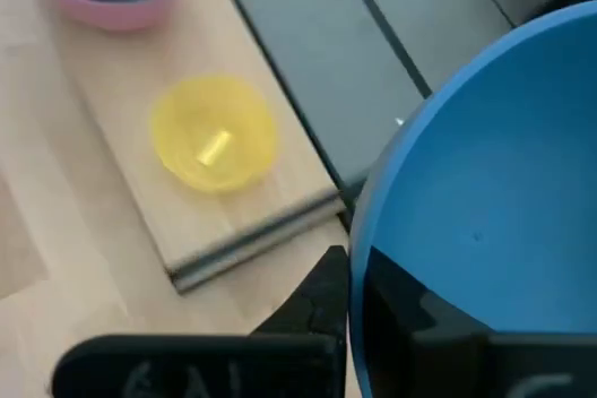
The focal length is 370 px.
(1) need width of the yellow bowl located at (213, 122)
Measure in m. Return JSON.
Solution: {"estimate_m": 0.122}
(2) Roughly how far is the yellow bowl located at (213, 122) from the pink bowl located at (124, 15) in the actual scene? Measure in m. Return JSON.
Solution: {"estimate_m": 0.127}
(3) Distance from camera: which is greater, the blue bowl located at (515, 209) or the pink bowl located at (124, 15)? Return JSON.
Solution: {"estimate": "pink bowl"}
